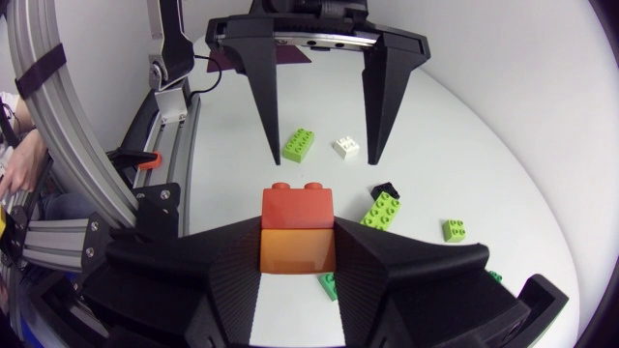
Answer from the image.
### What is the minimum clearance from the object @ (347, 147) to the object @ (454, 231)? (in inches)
7.5

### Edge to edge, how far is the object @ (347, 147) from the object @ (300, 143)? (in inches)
1.4

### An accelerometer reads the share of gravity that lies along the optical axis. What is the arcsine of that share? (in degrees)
49

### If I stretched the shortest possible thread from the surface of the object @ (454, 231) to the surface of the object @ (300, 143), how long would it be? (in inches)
9.8

